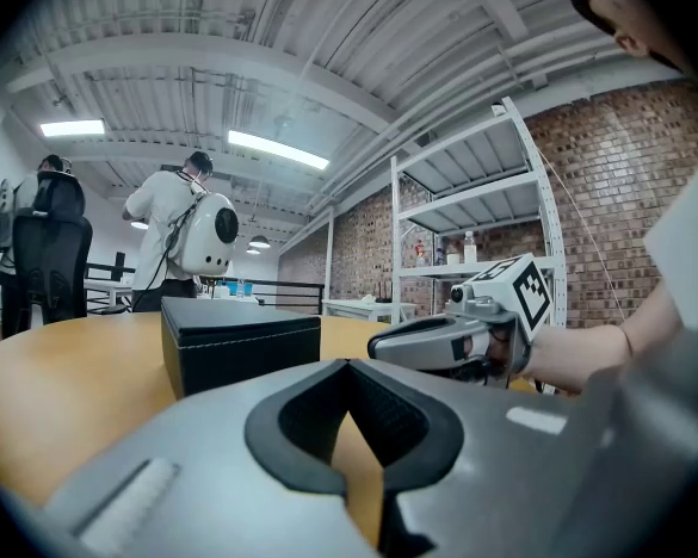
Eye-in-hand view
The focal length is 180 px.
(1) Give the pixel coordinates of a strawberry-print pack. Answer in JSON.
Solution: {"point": null}
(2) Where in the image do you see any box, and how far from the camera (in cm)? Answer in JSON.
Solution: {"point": [238, 339], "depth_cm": 15.4}
